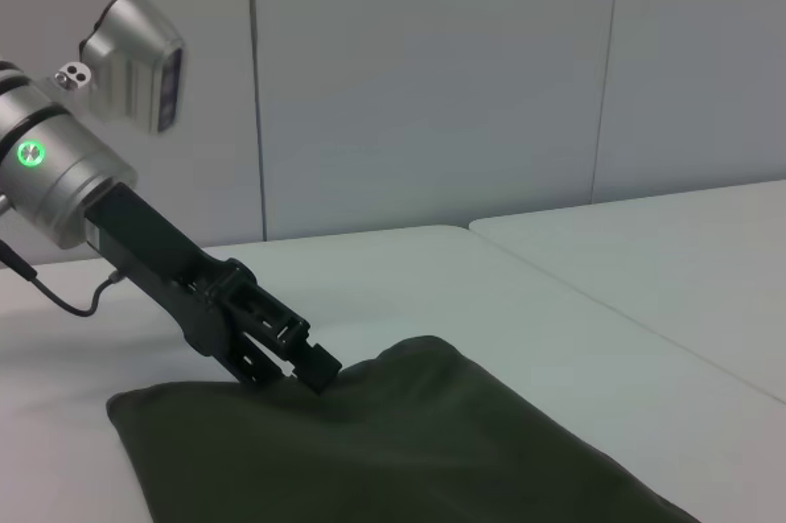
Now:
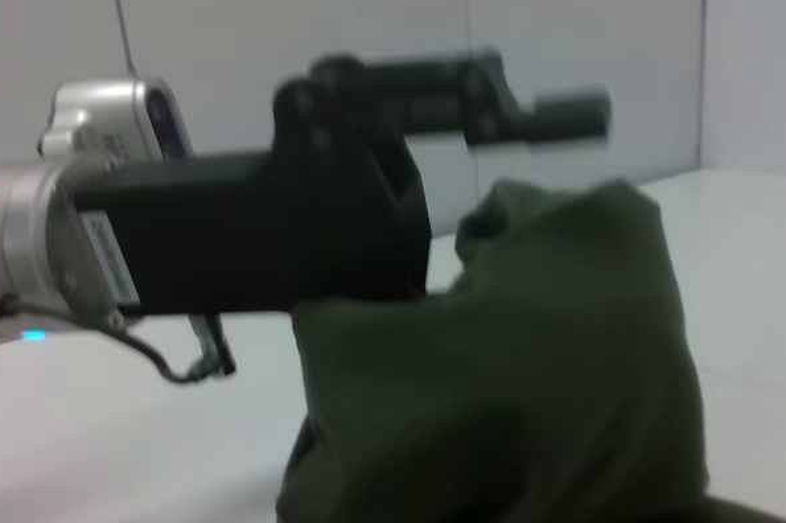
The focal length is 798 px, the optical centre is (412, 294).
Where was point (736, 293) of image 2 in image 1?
out of view
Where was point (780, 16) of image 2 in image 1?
out of view
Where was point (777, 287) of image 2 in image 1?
out of view
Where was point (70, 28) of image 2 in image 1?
out of view
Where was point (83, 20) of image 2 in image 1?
out of view
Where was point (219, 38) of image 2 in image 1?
out of view
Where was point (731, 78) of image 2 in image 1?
out of view
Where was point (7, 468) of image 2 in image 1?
[70, 401]
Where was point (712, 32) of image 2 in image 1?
out of view
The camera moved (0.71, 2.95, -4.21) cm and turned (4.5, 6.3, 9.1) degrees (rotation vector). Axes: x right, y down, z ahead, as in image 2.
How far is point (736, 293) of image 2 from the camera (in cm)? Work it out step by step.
Match in image 1: out of view, so can't triangulate
Depth by eye: about 66.1 cm
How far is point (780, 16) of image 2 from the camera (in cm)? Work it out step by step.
Match in image 1: out of view, so can't triangulate
Depth by eye: about 102.8 cm
